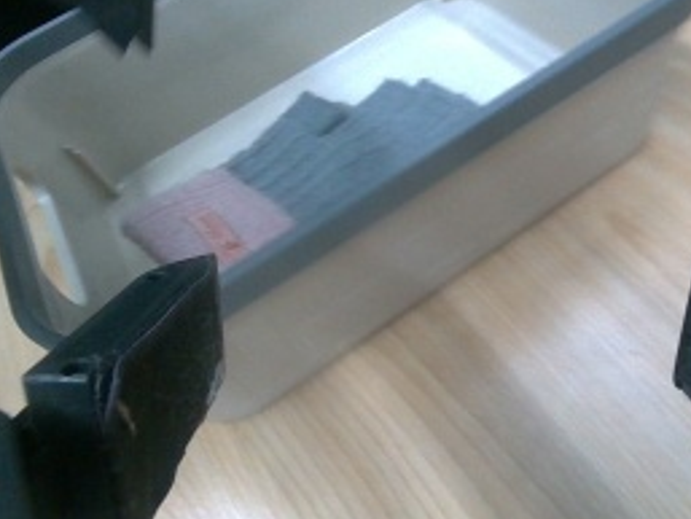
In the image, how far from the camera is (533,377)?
0.215 m

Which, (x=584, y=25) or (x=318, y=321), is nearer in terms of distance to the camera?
(x=318, y=321)

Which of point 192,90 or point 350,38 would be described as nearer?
point 192,90

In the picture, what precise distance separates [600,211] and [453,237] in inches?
3.03

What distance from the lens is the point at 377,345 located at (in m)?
0.241

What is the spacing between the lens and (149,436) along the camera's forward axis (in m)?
0.072

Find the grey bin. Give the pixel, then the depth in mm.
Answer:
(388, 194), 174 mm

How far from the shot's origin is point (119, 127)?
1.048 feet

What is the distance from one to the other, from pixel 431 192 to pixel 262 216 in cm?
11.6

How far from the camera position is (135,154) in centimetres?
33.2

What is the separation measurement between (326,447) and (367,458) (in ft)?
0.054

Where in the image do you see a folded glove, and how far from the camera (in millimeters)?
(321,165), 289 millimeters

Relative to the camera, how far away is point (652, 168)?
0.828 feet

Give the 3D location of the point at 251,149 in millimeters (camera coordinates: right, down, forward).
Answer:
(-50, -59, 318)

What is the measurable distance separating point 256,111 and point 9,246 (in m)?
0.173

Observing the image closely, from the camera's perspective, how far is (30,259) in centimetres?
19.8

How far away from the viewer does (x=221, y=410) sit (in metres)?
0.227

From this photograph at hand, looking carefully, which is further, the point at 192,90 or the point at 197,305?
the point at 192,90

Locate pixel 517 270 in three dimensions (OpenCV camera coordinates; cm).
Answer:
(7.3, 0.5, 24.3)
